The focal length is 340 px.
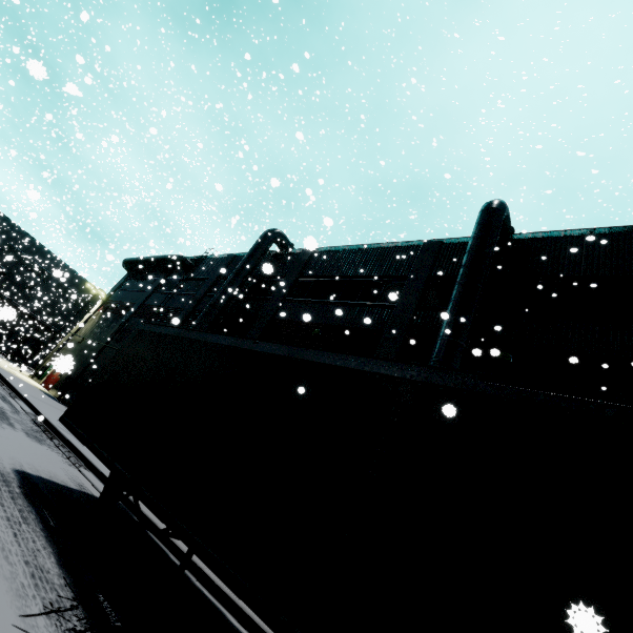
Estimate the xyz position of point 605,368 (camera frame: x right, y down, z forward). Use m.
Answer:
(8.44, 1.49, 10.08)

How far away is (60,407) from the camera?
20484 mm

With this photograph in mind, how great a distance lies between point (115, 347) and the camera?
25.4 metres

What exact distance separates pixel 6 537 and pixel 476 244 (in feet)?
47.4

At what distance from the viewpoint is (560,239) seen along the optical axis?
1363cm

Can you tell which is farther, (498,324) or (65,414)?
(498,324)

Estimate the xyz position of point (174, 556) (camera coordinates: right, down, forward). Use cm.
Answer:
(-305, 511, 723)

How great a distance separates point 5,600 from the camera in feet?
11.3

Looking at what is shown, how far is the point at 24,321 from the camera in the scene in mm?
48725

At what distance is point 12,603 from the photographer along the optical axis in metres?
3.47

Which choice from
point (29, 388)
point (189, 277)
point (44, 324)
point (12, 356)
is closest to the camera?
point (29, 388)

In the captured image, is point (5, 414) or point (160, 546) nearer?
point (160, 546)

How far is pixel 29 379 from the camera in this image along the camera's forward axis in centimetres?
2823

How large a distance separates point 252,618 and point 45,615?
3.50 meters

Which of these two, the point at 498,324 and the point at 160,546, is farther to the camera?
the point at 498,324

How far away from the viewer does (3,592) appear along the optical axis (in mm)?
3549

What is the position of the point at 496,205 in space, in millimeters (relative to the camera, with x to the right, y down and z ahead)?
(7363, -4583, 13851)

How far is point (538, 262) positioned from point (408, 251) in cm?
577

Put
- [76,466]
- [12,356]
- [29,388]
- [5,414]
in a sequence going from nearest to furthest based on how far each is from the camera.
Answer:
[76,466] < [5,414] < [29,388] < [12,356]

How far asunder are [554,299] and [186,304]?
73.3 feet

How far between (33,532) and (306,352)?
16.3 ft

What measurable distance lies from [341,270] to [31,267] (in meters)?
53.2

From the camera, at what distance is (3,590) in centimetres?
358
